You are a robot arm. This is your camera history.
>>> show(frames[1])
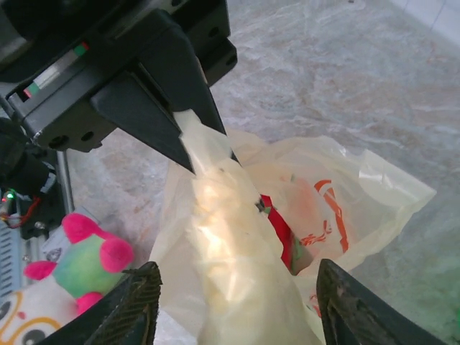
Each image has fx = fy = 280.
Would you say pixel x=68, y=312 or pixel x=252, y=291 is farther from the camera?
pixel x=68, y=312
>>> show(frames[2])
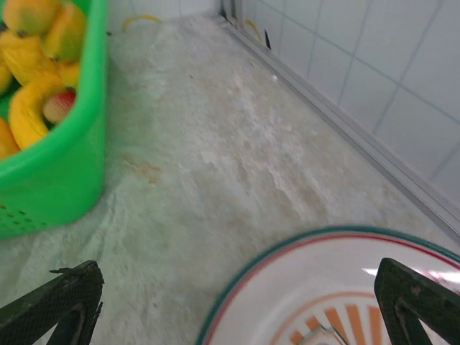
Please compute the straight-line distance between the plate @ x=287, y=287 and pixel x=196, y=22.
438 mm
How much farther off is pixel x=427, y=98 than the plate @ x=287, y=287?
85 mm
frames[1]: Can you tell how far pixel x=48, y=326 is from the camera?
300 mm
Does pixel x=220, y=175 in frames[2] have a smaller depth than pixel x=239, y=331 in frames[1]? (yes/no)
no
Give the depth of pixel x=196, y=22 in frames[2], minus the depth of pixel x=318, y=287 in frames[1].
365 mm
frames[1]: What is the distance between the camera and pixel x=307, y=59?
540 mm
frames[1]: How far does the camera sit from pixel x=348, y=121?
458 mm
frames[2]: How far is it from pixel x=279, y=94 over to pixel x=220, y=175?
134 mm
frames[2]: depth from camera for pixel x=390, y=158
305 mm
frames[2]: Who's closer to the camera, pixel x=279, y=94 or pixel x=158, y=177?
pixel x=158, y=177
